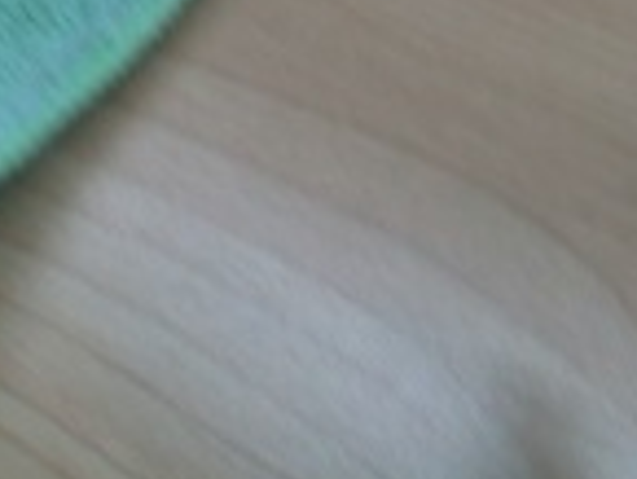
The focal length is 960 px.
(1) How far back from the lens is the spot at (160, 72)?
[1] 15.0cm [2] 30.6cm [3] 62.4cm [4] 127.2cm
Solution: 1
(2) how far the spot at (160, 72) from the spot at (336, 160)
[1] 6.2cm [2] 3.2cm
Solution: 2
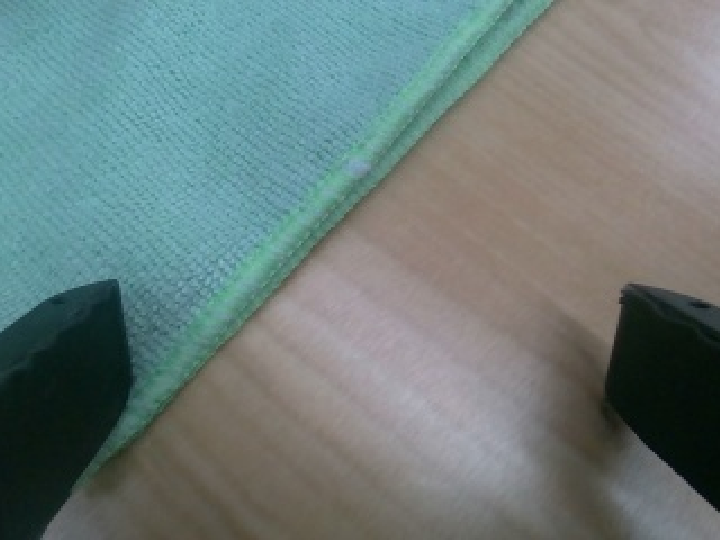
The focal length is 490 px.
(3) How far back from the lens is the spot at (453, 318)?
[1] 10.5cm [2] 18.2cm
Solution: 1
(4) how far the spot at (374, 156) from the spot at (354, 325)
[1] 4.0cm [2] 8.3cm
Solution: 1
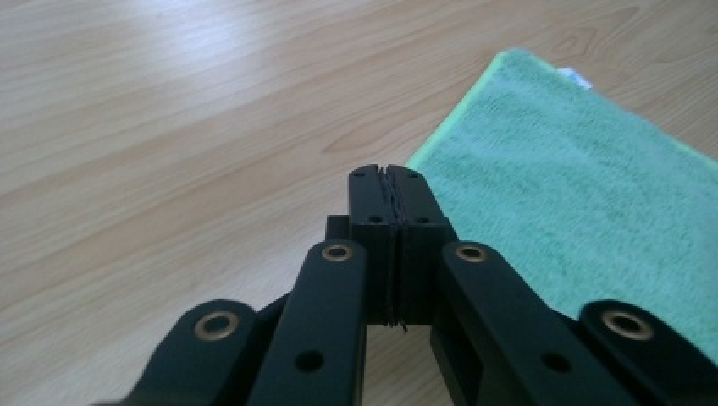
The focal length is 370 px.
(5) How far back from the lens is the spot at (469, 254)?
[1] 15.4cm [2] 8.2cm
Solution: 2
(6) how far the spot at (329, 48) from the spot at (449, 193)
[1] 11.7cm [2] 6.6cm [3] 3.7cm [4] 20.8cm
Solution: 1
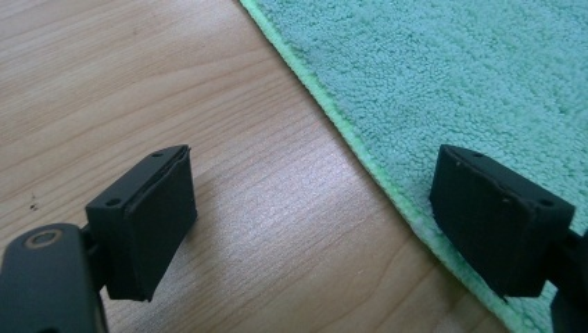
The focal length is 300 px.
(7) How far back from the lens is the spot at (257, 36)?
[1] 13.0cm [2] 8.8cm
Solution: 1
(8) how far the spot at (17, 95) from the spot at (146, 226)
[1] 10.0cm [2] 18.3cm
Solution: 1
